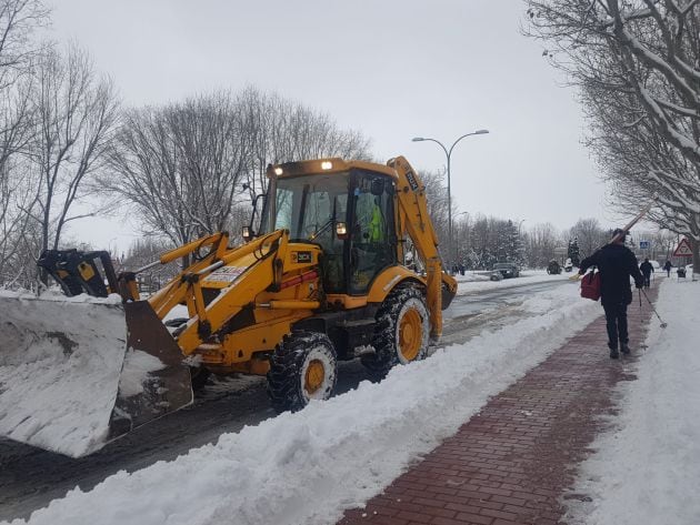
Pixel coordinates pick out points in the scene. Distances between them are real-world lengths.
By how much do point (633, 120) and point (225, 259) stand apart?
652 inches

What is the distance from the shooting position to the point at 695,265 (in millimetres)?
38188

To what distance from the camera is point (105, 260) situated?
4.75 metres

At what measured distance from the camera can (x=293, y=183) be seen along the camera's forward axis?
7020 mm

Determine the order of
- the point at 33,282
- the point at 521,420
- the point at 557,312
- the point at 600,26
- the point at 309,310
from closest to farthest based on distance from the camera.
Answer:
the point at 521,420 < the point at 309,310 < the point at 600,26 < the point at 557,312 < the point at 33,282

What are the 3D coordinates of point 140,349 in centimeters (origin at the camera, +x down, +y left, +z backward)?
(69, 166, -436)

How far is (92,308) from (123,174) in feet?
78.5

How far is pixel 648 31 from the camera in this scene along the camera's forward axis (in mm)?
12156

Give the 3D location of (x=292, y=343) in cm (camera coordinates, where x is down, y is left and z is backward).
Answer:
(82, 58, -555)

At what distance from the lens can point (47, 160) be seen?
18656 mm

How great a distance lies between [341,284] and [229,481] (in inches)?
140

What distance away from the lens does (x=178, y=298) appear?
528 centimetres

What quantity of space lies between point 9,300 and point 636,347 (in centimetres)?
858

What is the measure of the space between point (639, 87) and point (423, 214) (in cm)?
500

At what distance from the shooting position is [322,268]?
672 centimetres

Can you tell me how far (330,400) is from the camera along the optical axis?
206 inches

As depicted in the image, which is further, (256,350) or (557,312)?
(557,312)

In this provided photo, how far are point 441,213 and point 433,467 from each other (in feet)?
170

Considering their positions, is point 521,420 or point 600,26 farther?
point 600,26

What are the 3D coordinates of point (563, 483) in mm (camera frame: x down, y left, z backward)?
(1534, -1484, -3811)

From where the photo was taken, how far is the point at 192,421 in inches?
223

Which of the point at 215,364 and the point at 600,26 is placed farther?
the point at 600,26

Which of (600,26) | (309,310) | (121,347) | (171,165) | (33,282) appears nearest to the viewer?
(121,347)
